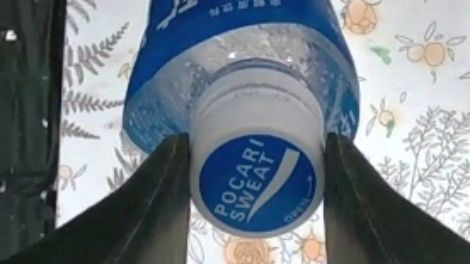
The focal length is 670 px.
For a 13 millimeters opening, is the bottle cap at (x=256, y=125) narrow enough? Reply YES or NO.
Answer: NO
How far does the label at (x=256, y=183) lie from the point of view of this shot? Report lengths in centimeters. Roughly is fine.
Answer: 14 centimeters
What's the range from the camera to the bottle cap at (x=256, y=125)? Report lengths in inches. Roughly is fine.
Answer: 5 inches
